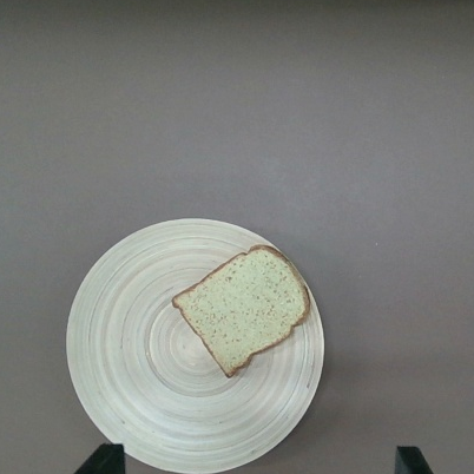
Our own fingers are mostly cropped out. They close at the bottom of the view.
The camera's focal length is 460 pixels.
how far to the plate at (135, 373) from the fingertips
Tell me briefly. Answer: Around 43.5 centimeters to the plate.
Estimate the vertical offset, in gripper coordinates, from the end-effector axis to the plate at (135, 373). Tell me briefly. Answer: You'd move 8.3 centimeters down.
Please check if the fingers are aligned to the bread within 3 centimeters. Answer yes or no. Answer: no
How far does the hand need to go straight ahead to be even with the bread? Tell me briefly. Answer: That'd be 36.0 centimeters.
